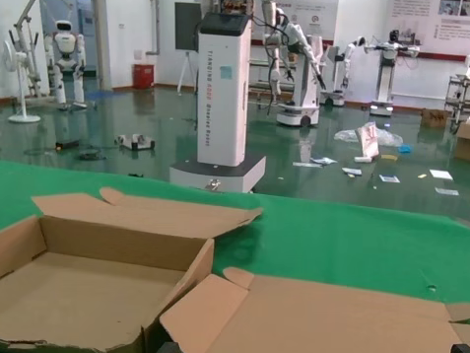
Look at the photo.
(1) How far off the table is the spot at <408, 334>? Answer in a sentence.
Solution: Measured up from the table, the spot at <408, 334> is at 24 mm.
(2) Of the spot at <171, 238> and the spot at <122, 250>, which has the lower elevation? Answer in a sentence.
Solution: Of the spot at <171, 238> and the spot at <122, 250>, the spot at <122, 250> is lower.
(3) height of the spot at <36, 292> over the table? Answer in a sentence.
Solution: Measured up from the table, the spot at <36, 292> is at 0 mm.
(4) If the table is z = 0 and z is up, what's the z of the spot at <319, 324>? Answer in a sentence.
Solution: The spot at <319, 324> is 31 mm above the table.
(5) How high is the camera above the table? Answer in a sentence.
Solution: The camera is 290 mm above the table.
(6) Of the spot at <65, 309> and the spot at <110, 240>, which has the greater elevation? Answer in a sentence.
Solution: Of the spot at <65, 309> and the spot at <110, 240>, the spot at <110, 240> is higher.
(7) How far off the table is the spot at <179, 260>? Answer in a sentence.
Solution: Measured up from the table, the spot at <179, 260> is at 17 mm.
